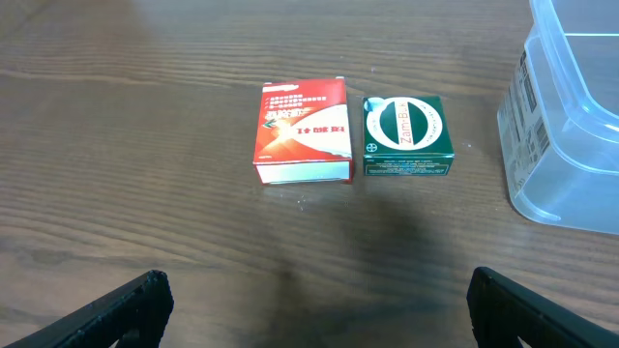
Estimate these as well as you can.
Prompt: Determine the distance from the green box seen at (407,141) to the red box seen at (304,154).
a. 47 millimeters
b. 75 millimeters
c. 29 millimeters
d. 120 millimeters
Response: b. 75 millimeters

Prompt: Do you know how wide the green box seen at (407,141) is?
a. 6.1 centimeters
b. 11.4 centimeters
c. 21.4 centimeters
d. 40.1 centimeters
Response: a. 6.1 centimeters

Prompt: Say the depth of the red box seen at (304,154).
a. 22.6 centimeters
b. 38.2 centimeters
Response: a. 22.6 centimeters

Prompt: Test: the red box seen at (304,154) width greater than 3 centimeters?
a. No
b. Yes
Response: b. Yes

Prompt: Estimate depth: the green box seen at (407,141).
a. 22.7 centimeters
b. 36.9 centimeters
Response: a. 22.7 centimeters

